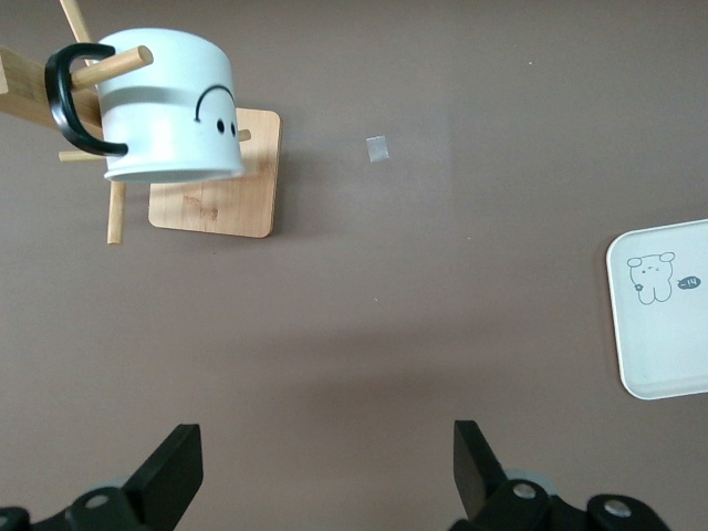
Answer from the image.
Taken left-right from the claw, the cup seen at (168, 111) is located 10.5 centimeters left.
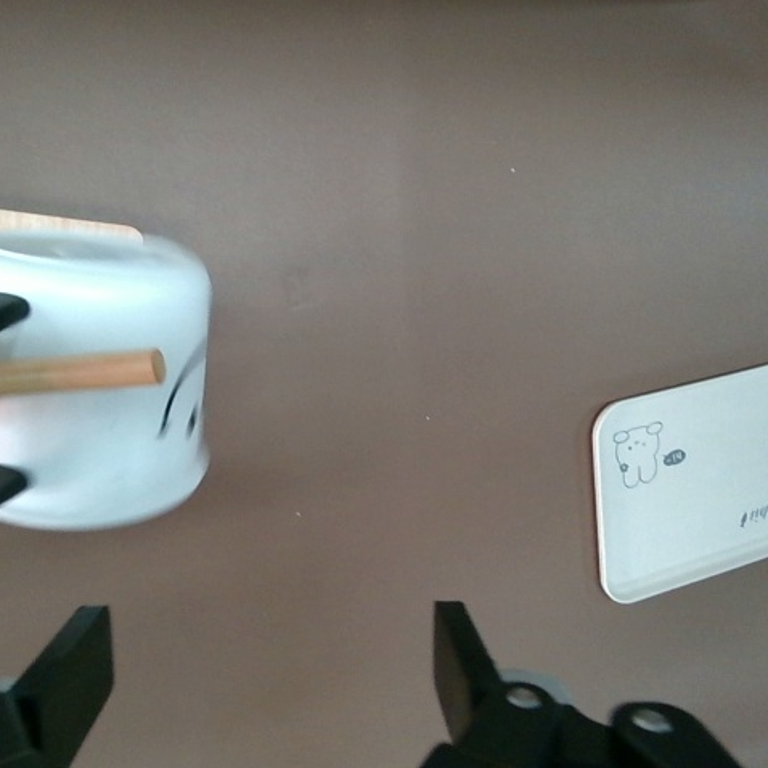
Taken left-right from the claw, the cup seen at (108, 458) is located 5.8 centimeters left.
